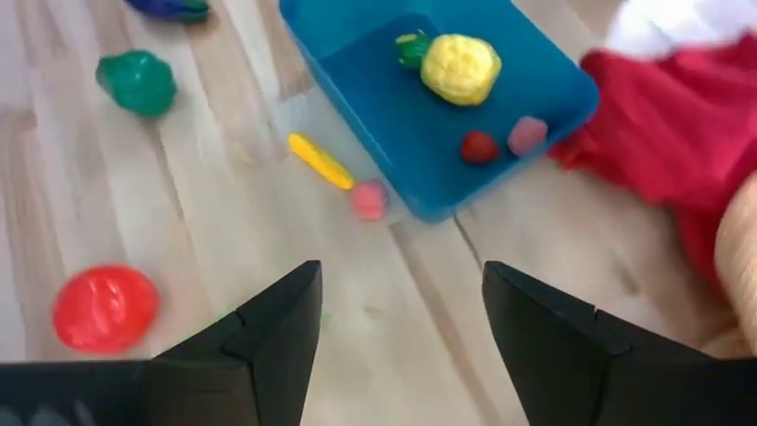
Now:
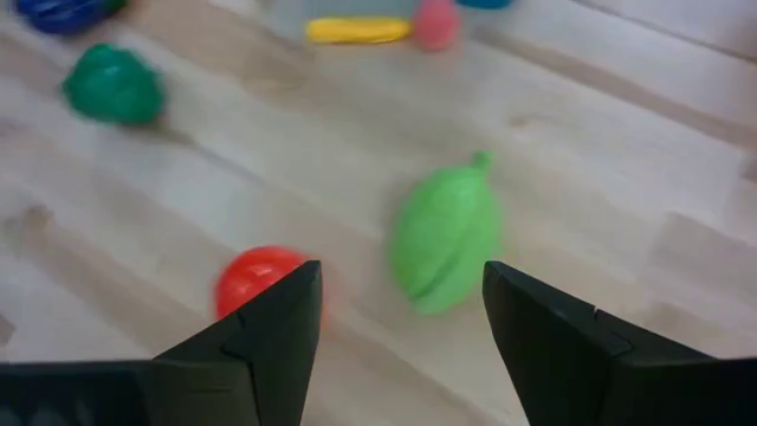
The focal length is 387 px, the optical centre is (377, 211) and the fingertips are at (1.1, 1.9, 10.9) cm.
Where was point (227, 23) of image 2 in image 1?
[251, 91]
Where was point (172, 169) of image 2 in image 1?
[134, 162]
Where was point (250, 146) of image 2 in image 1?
[194, 186]
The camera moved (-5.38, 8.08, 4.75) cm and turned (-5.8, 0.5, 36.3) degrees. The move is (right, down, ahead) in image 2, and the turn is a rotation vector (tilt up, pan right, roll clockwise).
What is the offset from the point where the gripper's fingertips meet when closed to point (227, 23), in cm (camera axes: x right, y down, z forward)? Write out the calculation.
Match in image 1: (251, 91)
Lens distortion: small
With the camera's turn undone = (251, 91) rotated by (5.8, -0.5, -36.3) degrees = (184, 152)
Disparity in y = 152 - 23 = 129 px
Pixels from centre = 152 - 211 = -59 px
Depth = (focal length * move down - pixels from centre * move ahead) / disparity = (387 * 8.08 - (-59) * 4.75) / 129 = (3126.96 - (-280.25)) / 129 = 3407.21 / 129 = 26.4 cm
Right of the camera: about -10.3 cm
Down from the camera: about -13.0 cm
Offset = (right, down, depth) - fingertips = (-10.3, -13.0, 26.4) - (1.1, 1.9, 10.9) = (-11.4, -14.9, 15.5) cm
Between the fingers? no
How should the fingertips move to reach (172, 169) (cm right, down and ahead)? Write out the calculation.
Match in image 1: (134, 162)
Lens distortion: small
With the camera's turn undone = (134, 162) rotated by (5.8, -0.5, -36.3) degrees = (136, 280)
Disparity in y = 280 - 169 = 111 px
Pixels from centre = 280 - 211 = 69 px
Depth = (focal length * move down - pixels from centre * move ahead) / disparity = (387 * 8.08 - 69 * 4.75) / 111 = (3126.96 - 327.75) / 111 = 2799.21 / 111 = 25.2 cm
Right of the camera: about -13.5 cm
Down from the camera: about -2.8 cm
Offset = (right, down, depth) - fingertips = (-13.5, -2.8, 25.2) - (1.1, 1.9, 10.9) = (-14.6, -4.7, 14.3) cm
Between the fingers? no
